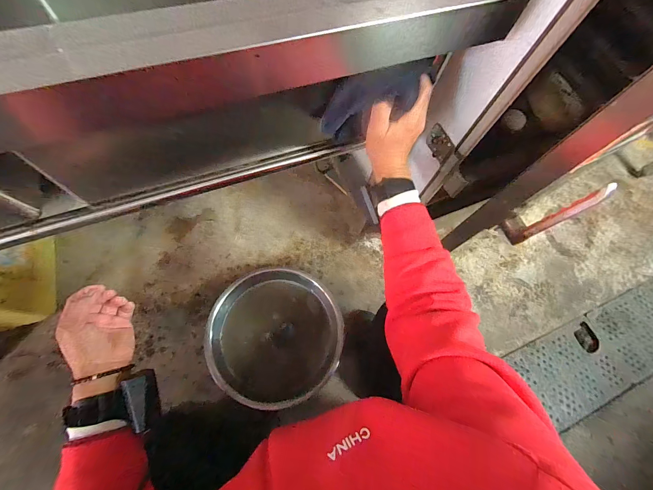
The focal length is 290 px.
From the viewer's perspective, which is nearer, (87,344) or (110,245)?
(87,344)

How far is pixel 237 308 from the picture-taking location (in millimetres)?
826

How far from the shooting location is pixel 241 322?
0.823 meters

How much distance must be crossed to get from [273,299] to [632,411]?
1187mm

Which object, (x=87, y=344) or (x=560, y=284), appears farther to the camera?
(x=560, y=284)

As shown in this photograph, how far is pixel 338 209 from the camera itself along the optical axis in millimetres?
1044

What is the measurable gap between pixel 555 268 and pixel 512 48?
95.4cm

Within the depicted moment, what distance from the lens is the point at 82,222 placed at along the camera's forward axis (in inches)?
16.76

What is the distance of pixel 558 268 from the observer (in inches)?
41.21

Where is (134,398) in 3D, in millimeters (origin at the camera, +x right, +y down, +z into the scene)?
(-236, 189, 352)

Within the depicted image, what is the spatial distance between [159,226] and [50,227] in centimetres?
57.0

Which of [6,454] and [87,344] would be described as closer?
[87,344]

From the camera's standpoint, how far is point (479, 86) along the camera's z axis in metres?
0.447

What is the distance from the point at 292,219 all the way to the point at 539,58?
0.795m

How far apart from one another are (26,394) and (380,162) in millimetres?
1084

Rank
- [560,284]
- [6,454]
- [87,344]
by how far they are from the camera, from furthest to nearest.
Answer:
[560,284], [6,454], [87,344]

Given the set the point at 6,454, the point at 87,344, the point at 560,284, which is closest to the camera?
the point at 87,344

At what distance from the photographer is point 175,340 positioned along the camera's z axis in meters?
0.861

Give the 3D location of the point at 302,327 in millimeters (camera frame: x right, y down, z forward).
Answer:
(-73, 249, 857)

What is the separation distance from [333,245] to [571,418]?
914 mm

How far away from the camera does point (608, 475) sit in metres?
0.827

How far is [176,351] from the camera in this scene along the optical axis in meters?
0.848

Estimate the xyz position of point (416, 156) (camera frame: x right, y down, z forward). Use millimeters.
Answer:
(209, -205, 664)
